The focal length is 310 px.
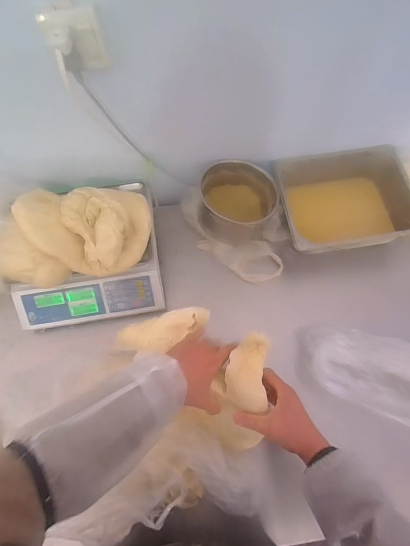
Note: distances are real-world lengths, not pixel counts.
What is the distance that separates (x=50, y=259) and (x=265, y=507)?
1032 millimetres

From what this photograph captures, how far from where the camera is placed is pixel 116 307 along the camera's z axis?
0.74 meters

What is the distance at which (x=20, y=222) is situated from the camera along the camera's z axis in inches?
23.71

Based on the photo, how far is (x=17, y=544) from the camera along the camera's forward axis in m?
0.27

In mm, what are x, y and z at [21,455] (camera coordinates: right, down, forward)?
(-183, 182, 311)

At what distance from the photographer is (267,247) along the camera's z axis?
80.4 centimetres

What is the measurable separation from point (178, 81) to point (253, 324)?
61.7 cm

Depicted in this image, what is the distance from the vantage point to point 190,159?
852 millimetres

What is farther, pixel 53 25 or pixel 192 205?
pixel 192 205

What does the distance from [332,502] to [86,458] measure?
325mm

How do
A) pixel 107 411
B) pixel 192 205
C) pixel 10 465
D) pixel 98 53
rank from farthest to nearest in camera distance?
1. pixel 192 205
2. pixel 98 53
3. pixel 107 411
4. pixel 10 465

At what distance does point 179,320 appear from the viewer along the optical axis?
1.936ft

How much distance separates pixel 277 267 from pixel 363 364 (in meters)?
0.30

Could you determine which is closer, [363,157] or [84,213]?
[84,213]

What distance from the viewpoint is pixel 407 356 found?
670 millimetres

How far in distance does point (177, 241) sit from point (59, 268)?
1.057 feet

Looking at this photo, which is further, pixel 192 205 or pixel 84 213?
pixel 192 205

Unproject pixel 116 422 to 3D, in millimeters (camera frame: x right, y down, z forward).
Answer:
(-108, 182, 379)

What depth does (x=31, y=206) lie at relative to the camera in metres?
0.64

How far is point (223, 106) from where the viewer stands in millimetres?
823

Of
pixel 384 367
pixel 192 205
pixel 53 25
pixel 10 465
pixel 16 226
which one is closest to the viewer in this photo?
pixel 10 465

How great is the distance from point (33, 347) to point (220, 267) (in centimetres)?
50.7

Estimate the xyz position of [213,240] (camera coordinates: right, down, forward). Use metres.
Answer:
(0.021, -0.085, 0.817)
